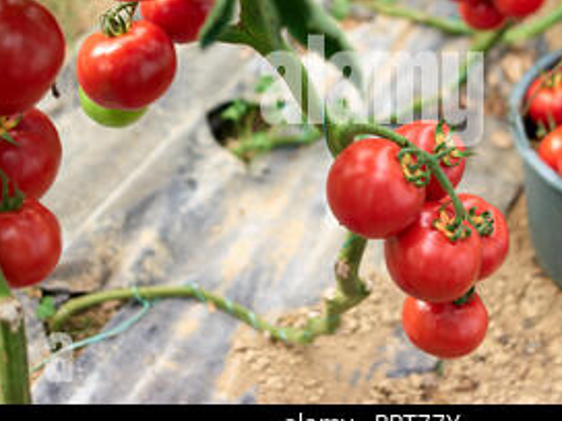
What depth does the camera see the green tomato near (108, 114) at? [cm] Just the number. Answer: 108.2
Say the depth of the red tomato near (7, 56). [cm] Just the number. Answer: 84.7
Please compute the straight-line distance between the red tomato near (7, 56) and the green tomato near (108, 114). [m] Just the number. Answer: 0.238
